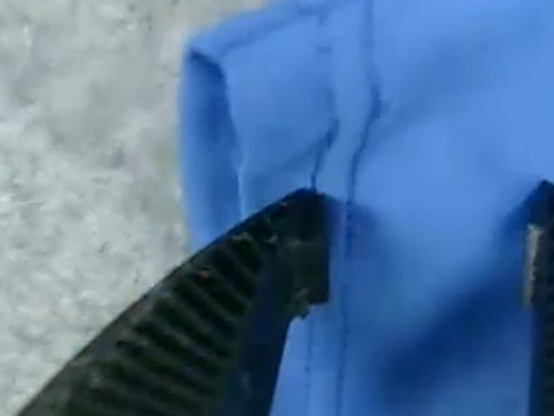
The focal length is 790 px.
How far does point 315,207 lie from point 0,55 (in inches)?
2.06

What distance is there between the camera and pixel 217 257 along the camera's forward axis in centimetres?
11.3

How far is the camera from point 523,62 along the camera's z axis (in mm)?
106

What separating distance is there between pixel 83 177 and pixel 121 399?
0.048 metres

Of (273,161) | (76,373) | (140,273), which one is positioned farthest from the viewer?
(140,273)

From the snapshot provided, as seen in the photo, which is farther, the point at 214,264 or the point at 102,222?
the point at 102,222

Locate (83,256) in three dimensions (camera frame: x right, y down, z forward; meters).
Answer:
(-0.033, 0.008, 0.142)

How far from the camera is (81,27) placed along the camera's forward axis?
0.116 m

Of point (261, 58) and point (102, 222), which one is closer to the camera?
point (261, 58)

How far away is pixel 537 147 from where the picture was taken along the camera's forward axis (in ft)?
0.369

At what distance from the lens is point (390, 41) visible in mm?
107

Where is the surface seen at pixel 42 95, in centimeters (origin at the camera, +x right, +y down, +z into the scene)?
(-3.6, -1.7, 12.4)

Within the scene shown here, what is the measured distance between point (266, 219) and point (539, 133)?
0.138 ft

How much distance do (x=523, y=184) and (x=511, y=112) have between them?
12mm

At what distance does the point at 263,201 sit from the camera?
0.125 metres

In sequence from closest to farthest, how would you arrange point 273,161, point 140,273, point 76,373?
point 76,373 < point 273,161 < point 140,273

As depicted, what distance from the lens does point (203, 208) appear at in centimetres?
12.9

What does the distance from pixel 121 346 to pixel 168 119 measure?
38 mm

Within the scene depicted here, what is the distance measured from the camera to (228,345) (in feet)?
0.332

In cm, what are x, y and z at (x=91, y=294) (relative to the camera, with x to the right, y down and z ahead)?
(-3.3, 1.5, 14.7)

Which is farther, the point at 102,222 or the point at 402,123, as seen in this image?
the point at 102,222

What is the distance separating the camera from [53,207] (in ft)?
0.447

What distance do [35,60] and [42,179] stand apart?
22 mm
